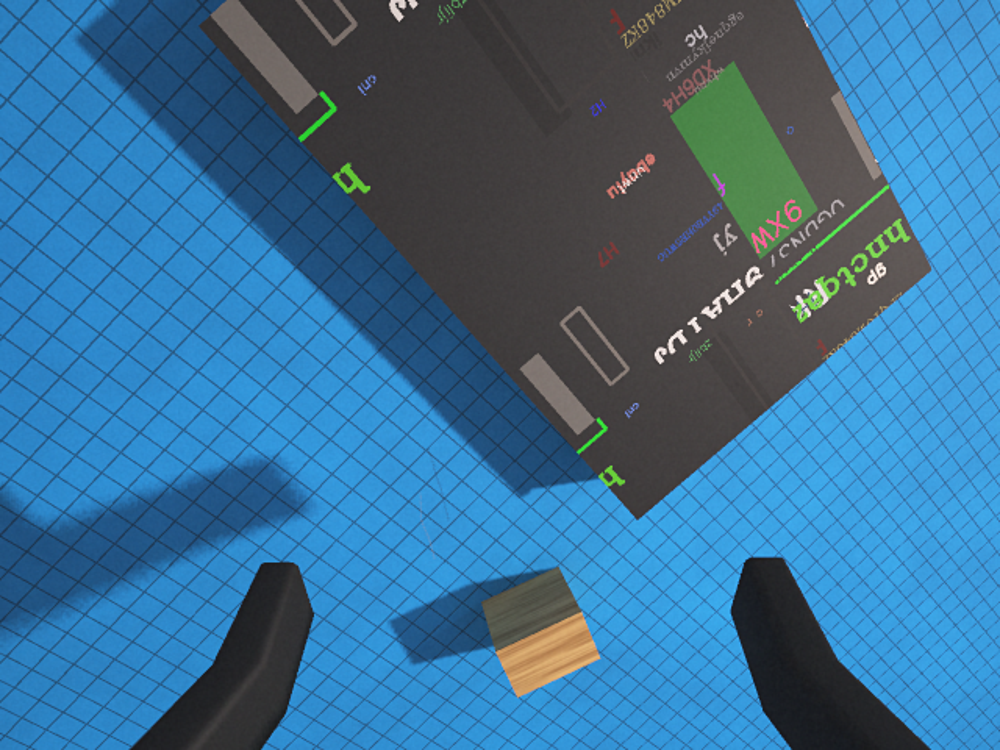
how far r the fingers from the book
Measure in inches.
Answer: The book is 4.0 inches away.
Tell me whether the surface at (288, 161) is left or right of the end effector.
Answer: My answer: left.
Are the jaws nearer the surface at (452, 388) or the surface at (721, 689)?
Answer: The surface at (452, 388) is nearer.
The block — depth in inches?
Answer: Maybe 8.2 inches.
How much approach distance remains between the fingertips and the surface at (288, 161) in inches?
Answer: It's 3.4 inches.
